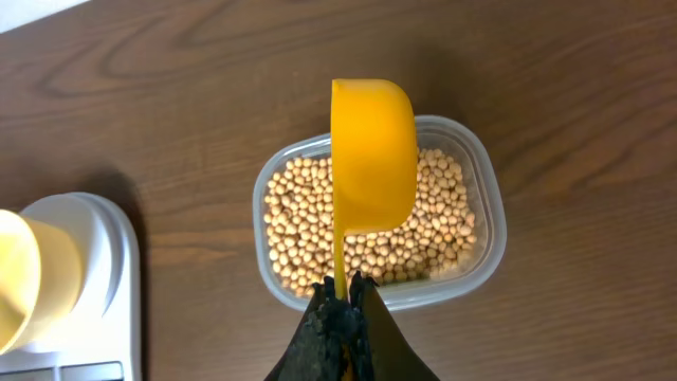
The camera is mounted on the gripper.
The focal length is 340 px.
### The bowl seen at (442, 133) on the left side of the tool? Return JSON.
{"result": false}

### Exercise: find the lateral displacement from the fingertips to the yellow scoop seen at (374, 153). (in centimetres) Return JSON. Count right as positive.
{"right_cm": 1.2}

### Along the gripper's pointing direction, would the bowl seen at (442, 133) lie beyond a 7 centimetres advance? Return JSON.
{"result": true}

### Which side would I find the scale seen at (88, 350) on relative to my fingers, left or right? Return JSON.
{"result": "left"}

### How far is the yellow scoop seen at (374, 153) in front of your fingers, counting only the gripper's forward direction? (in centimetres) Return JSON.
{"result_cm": 2.5}

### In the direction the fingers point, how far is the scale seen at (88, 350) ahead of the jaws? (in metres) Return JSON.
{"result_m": 0.141}

